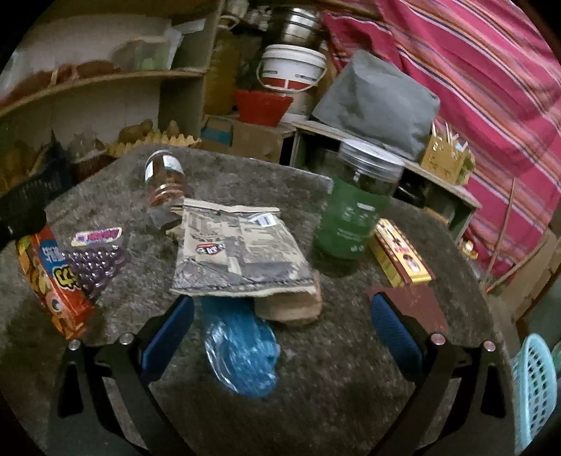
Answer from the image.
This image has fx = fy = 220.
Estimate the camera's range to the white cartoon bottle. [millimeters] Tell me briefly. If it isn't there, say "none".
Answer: none
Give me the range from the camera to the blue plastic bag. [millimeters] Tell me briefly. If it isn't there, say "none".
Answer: Estimated at 111 mm.
